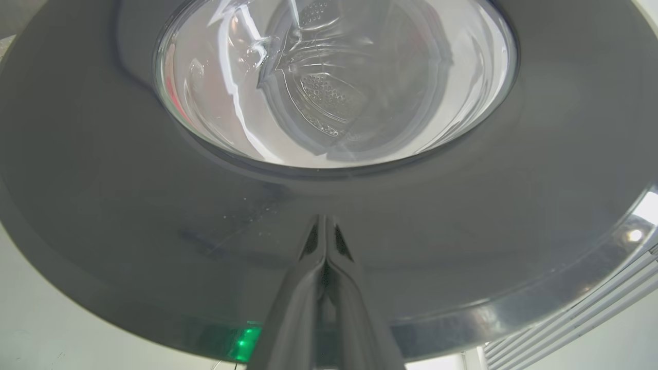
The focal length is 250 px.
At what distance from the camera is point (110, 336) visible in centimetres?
51.5

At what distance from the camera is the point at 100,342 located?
0.493 metres
